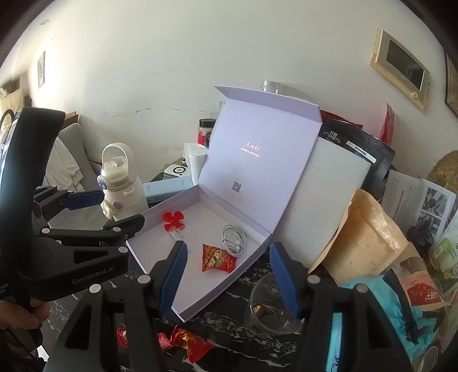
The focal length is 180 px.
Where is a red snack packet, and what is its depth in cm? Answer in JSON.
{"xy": [215, 257], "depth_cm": 31.4}
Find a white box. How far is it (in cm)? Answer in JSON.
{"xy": [264, 134], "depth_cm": 31.6}
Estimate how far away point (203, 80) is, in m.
0.462
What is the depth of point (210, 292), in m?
0.238
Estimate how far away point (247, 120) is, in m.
0.336
